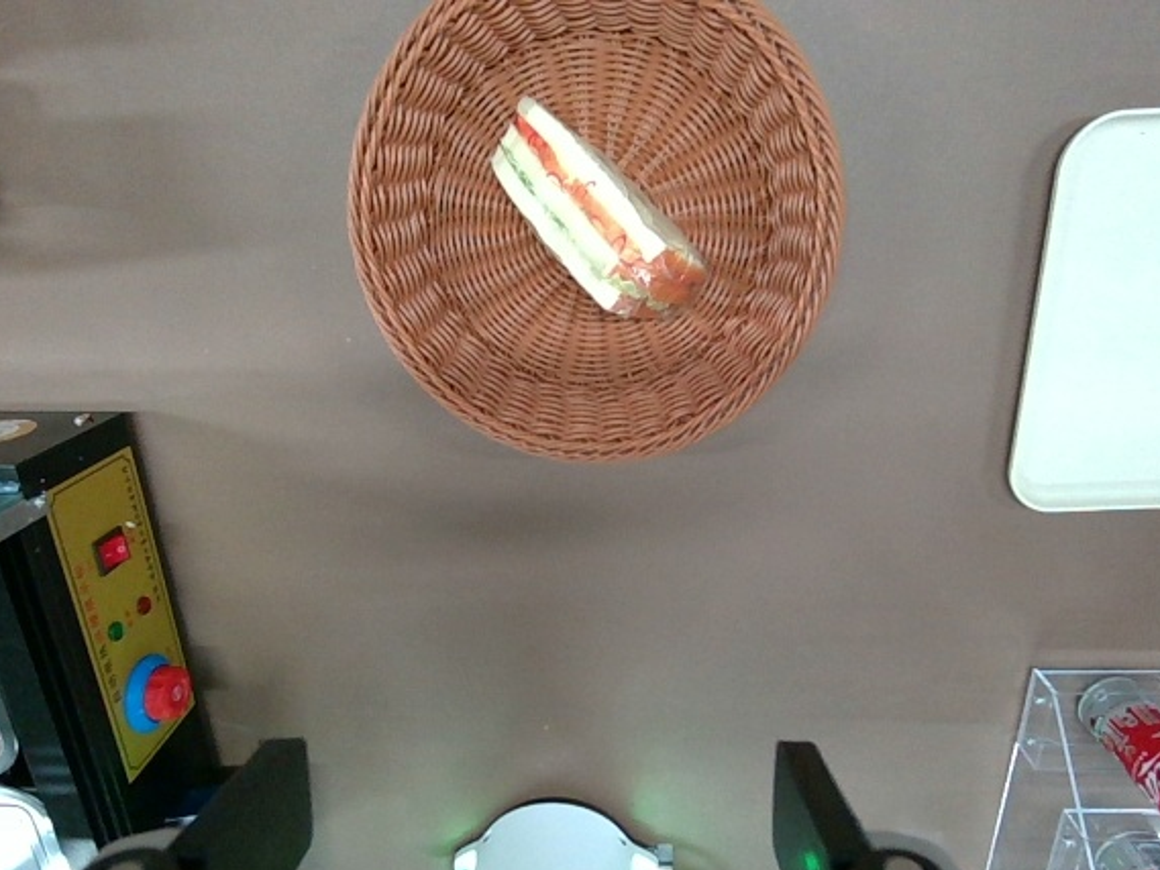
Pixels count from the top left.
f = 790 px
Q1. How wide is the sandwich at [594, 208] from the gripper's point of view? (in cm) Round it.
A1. 5

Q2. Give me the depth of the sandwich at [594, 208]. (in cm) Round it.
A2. 42

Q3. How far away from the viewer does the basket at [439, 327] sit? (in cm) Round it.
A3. 52

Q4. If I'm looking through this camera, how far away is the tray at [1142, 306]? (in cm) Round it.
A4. 53

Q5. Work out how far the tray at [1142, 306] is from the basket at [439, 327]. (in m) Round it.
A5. 0.47

